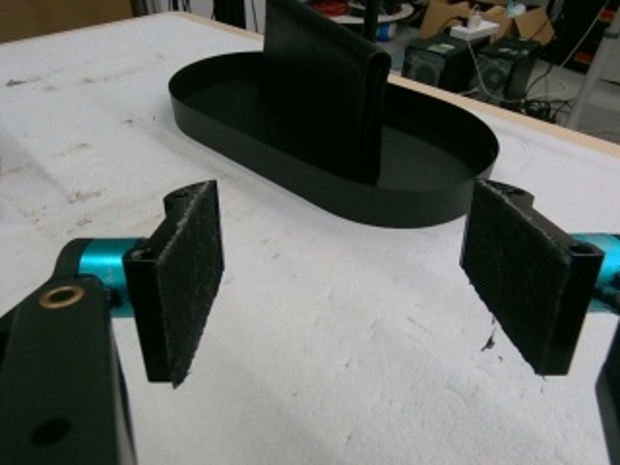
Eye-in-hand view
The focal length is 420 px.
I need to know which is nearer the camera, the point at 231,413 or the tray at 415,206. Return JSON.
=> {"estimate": "point at 231,413"}
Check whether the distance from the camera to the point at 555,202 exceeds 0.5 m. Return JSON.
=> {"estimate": false}
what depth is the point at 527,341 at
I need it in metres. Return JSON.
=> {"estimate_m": 0.084}
